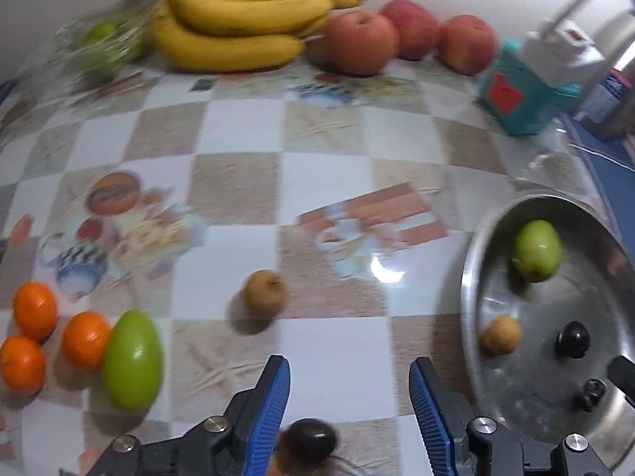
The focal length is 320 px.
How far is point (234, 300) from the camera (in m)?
0.181
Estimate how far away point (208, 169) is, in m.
0.205
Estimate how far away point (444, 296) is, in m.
0.204
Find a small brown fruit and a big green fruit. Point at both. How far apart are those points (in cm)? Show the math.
Small brown fruit: at (263, 291), depth ≈ 16.3 cm
Big green fruit: at (132, 364), depth ≈ 12.9 cm
Difference in the image plane ≈ 7.1 cm
Depth difference = 16.3 - 12.9 = 3.4 cm
Straight-line distance = sqrt(difference in the image plane^2 + depth difference^2) = sqrt(7.1^2 + 3.4^2) = 7.9 cm
